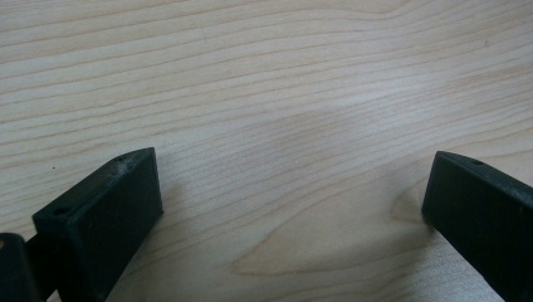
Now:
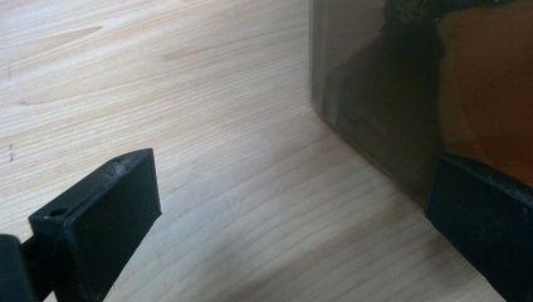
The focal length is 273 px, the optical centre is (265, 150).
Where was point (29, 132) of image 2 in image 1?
out of view
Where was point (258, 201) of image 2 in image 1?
out of view
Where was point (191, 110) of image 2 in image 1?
out of view
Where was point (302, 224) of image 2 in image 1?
out of view
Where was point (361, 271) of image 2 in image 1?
out of view
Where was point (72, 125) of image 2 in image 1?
out of view
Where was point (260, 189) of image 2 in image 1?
out of view
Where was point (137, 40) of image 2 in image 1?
out of view
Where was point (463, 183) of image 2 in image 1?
on the gripper
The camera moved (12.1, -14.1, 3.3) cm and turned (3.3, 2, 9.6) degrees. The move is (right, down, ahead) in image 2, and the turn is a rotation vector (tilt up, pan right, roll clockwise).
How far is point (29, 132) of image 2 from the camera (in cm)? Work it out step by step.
Same point in image 1: out of view, so can't triangulate
Depth ≈ 15.5 cm
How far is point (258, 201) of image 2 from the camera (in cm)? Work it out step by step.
Same point in image 1: out of view, so can't triangulate
Depth ≈ 13.2 cm
